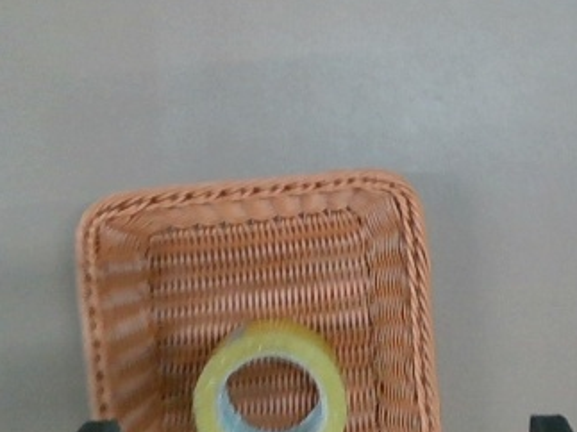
Prompt: Tell me the distance from the viewpoint to pixel (492,188).
A: 55cm
B: 32cm
C: 19cm
D: 94cm
Response: A

Prompt: Distance, pixel (167,302) to pixel (234,409)?
A: 10cm
B: 18cm
Response: A

Prompt: How far is pixel (249,140) from me, looking through this camera?
A: 105cm
B: 55cm
Response: B

Prompt: Has pixel (234,409) got more than 30cm of space between it and the camera?
A: Yes
B: No
Response: A

Prompt: What's the depth to pixel (472,6)?
A: 54cm
B: 20cm
C: 33cm
D: 12cm
Response: A

Prompt: How far is pixel (113,391) from where the picture was taken?
A: 73cm
B: 147cm
C: 104cm
D: 52cm
Response: D

Prompt: How far is pixel (167,302) from me, looking through this camera?
A: 97cm
B: 56cm
Response: B

